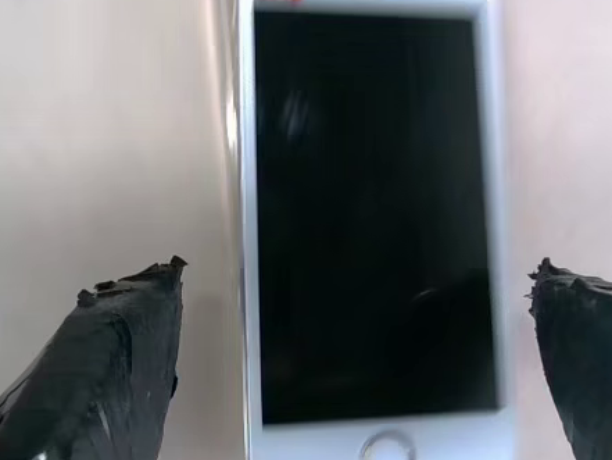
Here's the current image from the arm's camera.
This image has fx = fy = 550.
> how far behind point 544,334, depth-wise, is point 143,204? Tell me briefly.
Around 23 mm deeper.
> Report the depth value at point 13,2. Answer in a sentence.
Its depth is about 115 mm.
> distance camera point 553,281
Answer in a sentence.
The depth is 91 mm.
> Is distance camera to point 296,171 smaller than 90 mm?
no
> What's the distance from my viewpoint to point 550,198? Tell me briefly.
Approximately 126 mm.
> Judging from the image, how far is point 544,334 from point 13,2? Tell me briefly.
Straight line: 124 mm.
